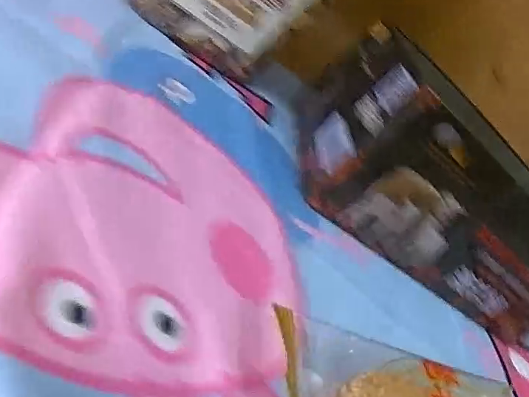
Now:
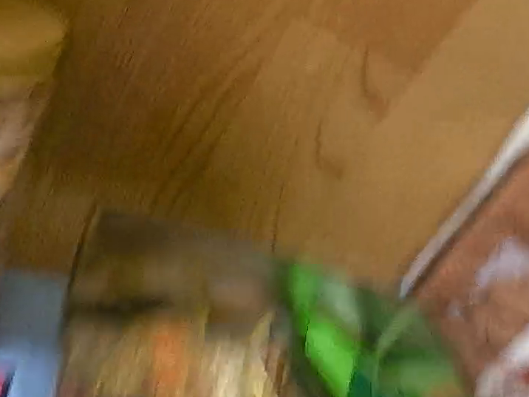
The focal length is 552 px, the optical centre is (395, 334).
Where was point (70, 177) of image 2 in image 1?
hidden
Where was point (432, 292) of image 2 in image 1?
hidden
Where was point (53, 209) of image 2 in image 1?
hidden
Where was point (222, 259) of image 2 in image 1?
[448, 93]
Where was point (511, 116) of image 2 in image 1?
out of view
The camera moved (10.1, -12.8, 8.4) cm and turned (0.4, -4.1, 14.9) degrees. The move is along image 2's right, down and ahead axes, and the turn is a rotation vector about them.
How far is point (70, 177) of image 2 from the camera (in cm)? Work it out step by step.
In image 1: hidden, so can't triangulate
Depth ≈ 28.6 cm
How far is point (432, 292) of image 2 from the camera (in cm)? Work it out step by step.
In image 1: hidden, so can't triangulate
Depth ≈ 42.9 cm
